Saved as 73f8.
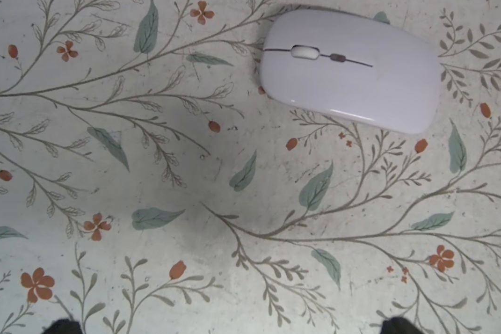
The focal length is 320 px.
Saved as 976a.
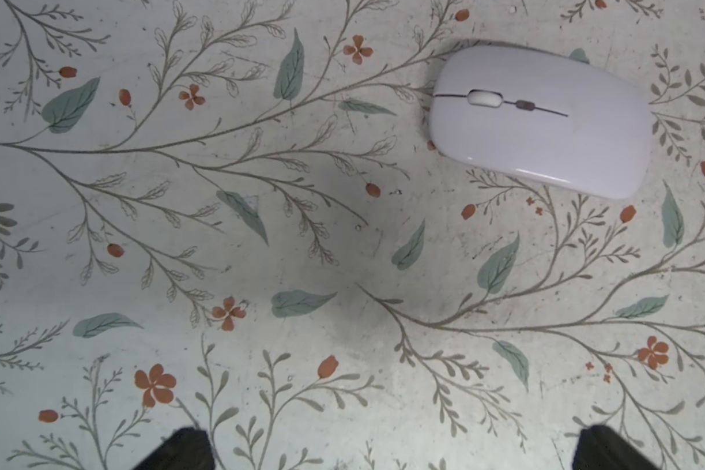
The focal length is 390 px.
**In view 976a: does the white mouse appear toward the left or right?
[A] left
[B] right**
B

